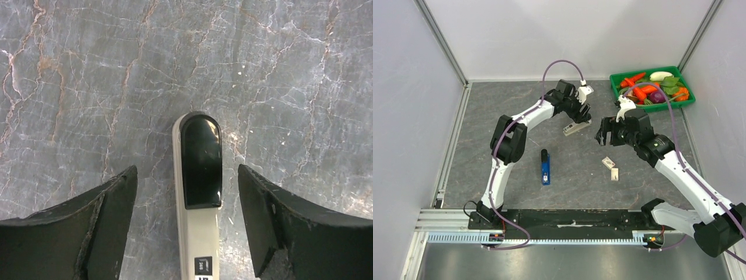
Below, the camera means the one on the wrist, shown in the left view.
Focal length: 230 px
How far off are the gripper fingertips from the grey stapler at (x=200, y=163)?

It's 1.0 centimeters.

